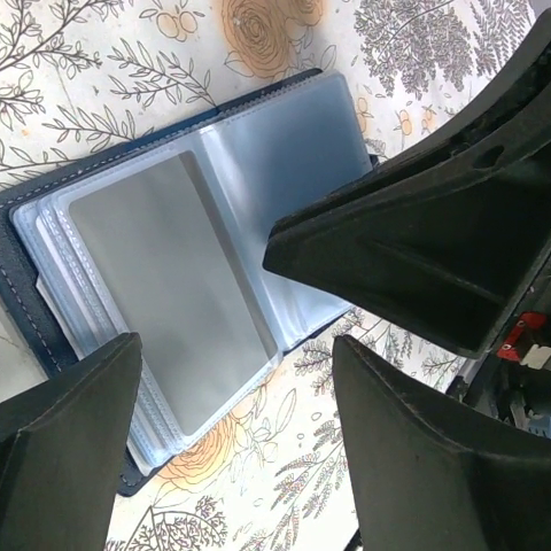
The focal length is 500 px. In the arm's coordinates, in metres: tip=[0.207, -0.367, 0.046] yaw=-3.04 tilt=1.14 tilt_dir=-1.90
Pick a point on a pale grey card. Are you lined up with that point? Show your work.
Pale grey card: pixel (170, 287)
Spot straight below the gripper: (187, 341)
Error right in the image ≈ -0.007 m
Error up in the image ≈ 0.018 m
Image right, in the arm's axes = (cos(yaw), sin(yaw)) = (cos(-3.04), sin(-3.04)) = (-0.995, -0.101)
Image up, in the arm's axes = (-sin(yaw), cos(yaw)) = (0.101, -0.995)
Move = error right × image right + error up × image up = -0.007 × (-0.995, -0.101) + 0.018 × (0.101, -0.995) = (0.009, -0.017) m
New position = tip + move = (0.207, -0.367) + (0.009, -0.017) = (0.216, -0.384) m
Distance to move = √(0.009² + (-0.017)²) = 0.019 m
Lined up (within 0.02 m)? 0.019 < 0.02, so yes
